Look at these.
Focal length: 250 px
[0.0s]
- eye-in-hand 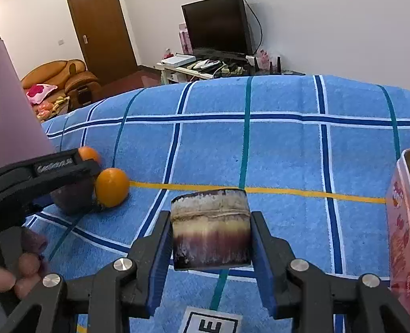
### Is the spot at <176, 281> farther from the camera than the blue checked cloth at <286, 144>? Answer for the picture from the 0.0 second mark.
no

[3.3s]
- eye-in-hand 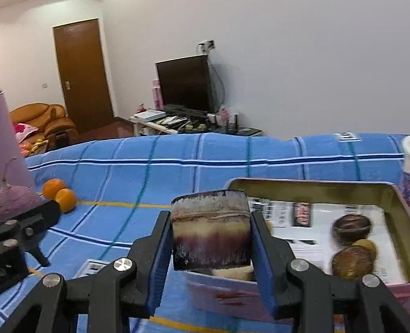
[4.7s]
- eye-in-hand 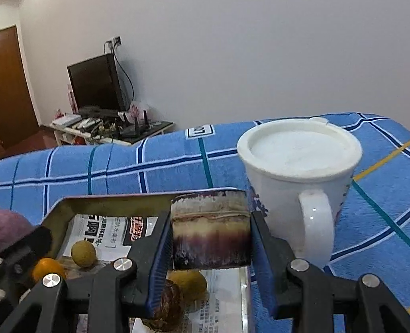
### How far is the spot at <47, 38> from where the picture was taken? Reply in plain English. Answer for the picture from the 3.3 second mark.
Along the camera's viewing axis, the spot at <47, 38> is 3246 millimeters out.

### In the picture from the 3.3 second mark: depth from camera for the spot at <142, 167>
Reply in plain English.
From the lens, the spot at <142, 167> is about 386 millimeters away.

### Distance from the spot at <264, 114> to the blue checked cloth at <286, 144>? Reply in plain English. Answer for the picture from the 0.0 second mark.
The 3D distance between the blue checked cloth at <286, 144> and the spot at <264, 114> comes to 38 millimeters.

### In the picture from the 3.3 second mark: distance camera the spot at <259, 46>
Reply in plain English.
Along the camera's viewing axis, the spot at <259, 46> is 1381 millimeters out.

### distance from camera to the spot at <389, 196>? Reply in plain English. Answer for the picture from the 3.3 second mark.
Relative to the camera, the spot at <389, 196> sits at a depth of 224 millimeters.

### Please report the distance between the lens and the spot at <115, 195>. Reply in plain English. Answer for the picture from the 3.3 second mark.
Measured from the camera, the spot at <115, 195> is 365 millimeters away.

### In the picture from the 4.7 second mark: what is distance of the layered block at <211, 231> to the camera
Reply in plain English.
The estimated depth of the layered block at <211, 231> from the camera is 98 millimeters.

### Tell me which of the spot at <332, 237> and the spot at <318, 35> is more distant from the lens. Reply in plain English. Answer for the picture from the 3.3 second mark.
Of the spot at <332, 237> and the spot at <318, 35>, the one sitting further away is the spot at <318, 35>.

